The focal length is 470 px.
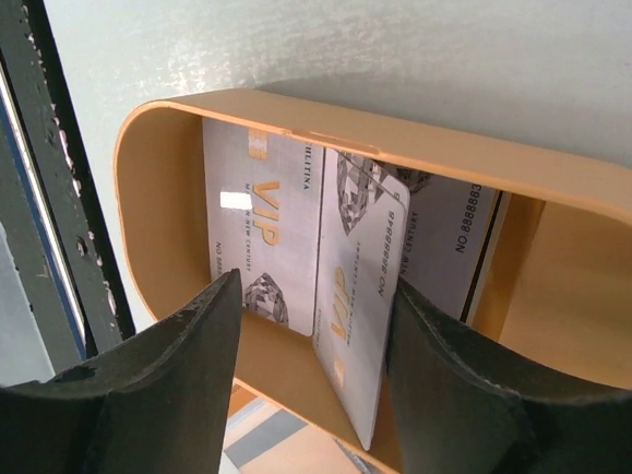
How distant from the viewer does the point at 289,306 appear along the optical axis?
0.193 metres

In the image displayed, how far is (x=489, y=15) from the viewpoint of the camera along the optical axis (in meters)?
0.126

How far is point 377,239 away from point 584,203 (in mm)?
52

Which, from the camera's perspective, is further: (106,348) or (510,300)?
(106,348)

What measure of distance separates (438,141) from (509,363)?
62 millimetres

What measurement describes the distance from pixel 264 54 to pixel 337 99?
0.035 m

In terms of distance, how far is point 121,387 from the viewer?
0.065 meters

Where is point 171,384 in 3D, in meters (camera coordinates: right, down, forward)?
(-0.023, 0.024, 0.076)

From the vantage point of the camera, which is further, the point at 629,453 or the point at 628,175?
the point at 628,175

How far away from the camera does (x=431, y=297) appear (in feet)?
0.518

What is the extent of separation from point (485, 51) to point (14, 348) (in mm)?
478

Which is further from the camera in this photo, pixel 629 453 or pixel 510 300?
pixel 510 300

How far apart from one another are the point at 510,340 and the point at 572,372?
2.0 centimetres

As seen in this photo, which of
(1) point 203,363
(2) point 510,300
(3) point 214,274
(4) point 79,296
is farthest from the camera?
(4) point 79,296

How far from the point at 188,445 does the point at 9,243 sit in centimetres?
34.2

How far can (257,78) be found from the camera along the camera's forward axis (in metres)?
0.178

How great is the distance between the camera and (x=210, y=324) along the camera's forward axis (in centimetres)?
10.3

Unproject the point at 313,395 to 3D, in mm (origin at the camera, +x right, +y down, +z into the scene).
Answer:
(-1, 58, 172)

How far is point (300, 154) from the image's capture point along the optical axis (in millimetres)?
163

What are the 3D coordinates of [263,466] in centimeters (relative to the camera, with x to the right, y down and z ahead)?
(-2.8, 12.3, 25.2)

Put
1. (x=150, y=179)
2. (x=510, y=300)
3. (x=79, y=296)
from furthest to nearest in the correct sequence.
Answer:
(x=79, y=296), (x=150, y=179), (x=510, y=300)

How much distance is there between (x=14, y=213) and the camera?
0.333 metres

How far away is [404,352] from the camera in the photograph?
0.372 feet
